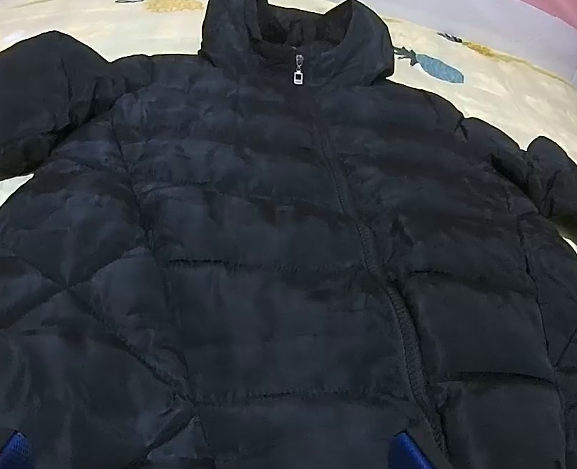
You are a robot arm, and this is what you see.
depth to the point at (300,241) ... 27.0 centimetres
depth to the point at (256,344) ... 21.0 centimetres
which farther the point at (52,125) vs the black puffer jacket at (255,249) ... The point at (52,125)
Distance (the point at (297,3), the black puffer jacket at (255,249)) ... 77.1 centimetres
